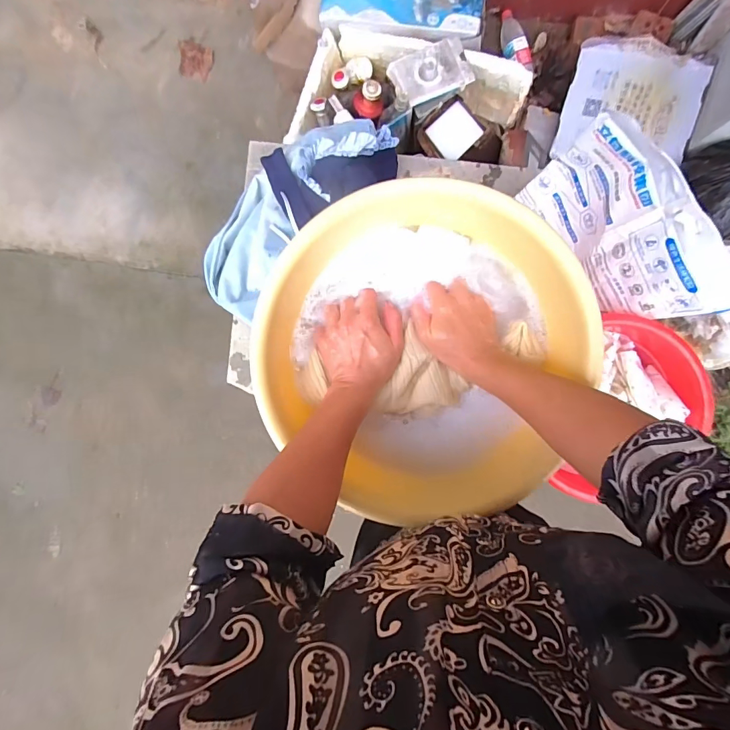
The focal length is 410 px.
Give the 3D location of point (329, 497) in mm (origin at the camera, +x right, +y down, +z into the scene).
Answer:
(-34, 130, 402)

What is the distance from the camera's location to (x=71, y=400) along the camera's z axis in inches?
56.87

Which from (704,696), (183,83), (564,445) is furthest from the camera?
(183,83)

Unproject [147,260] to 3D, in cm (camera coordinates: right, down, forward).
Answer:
(-77.5, -37.1, 146.5)

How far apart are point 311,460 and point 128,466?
1318 millimetres

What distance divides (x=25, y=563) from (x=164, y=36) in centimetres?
191.1

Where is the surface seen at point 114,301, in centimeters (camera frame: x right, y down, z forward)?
(-89.0, -22.5, 145.7)

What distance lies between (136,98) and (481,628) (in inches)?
76.47

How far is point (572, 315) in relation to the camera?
45.2 centimetres

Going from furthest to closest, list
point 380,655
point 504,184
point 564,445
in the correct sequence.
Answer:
point 504,184, point 564,445, point 380,655

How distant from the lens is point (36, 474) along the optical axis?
1415mm

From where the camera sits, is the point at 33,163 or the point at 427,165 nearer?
the point at 427,165

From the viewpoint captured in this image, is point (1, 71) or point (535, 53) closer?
point (535, 53)

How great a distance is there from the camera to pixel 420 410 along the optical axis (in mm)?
543

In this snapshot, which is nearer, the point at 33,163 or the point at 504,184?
the point at 504,184

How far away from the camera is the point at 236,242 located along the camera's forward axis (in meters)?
0.977

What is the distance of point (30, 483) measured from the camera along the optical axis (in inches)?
55.45

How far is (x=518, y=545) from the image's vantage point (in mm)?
303

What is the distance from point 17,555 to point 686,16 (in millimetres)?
2695

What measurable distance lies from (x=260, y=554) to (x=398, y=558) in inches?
4.06

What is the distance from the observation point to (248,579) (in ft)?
0.949

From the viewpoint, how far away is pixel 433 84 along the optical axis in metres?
1.051

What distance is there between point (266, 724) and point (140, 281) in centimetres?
154.2
